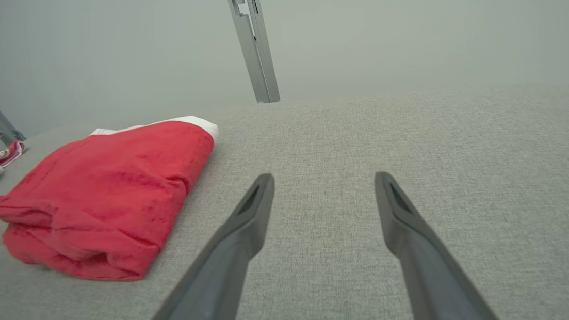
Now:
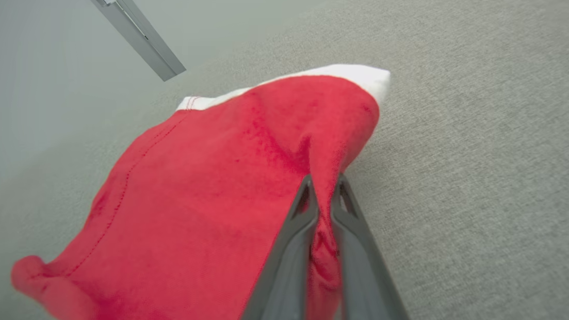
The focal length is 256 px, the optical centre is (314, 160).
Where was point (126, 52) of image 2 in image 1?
[235, 57]
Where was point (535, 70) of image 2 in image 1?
out of view
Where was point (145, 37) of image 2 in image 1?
[258, 52]
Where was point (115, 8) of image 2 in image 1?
[245, 20]
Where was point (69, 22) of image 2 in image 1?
[202, 17]
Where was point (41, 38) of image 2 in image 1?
[173, 20]
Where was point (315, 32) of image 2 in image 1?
[444, 124]
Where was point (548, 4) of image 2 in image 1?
out of view
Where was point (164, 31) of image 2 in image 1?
[276, 53]
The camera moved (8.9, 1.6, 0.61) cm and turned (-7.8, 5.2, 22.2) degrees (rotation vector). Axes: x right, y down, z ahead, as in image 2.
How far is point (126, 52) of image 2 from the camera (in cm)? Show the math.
Match in image 1: (235, 57)
Lens distortion: too large to triangulate
Depth ≈ 61.4 cm
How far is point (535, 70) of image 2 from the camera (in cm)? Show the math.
Match in image 1: out of view, so can't triangulate
Depth ≈ 15.8 cm
